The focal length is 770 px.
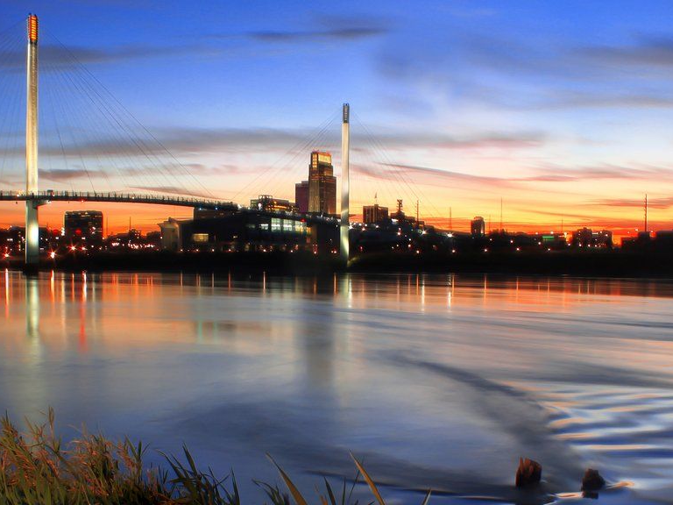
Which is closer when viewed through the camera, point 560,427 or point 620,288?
point 560,427

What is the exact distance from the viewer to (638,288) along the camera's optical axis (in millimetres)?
50434

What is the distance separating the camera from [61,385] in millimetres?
11686

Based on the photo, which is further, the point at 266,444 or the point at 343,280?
the point at 343,280

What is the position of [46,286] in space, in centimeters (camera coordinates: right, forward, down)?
(-1900, 4983, 222)

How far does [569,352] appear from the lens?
54.2 ft

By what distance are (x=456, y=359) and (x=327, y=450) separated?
8083mm

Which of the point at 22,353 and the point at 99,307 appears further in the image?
the point at 99,307

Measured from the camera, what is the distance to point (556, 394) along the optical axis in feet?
37.3

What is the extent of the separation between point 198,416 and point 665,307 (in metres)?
26.2

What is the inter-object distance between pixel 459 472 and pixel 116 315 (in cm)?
2088

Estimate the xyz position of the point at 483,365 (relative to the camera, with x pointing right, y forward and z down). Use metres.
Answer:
(2.76, 14.70, 2.12)

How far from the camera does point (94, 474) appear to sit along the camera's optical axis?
4.76 m

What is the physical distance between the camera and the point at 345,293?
142ft

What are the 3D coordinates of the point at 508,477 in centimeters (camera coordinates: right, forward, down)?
(154, 703, 202)

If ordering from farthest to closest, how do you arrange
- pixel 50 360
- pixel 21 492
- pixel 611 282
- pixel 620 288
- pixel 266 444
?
pixel 611 282 > pixel 620 288 > pixel 50 360 > pixel 266 444 > pixel 21 492

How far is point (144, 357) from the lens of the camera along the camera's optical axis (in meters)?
15.3

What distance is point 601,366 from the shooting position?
1448 centimetres

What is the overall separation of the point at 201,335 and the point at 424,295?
21730 millimetres

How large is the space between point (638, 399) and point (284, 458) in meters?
5.73

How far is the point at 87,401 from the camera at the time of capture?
407 inches

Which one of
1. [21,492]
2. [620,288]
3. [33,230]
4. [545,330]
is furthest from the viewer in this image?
[33,230]

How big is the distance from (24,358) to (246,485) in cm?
998
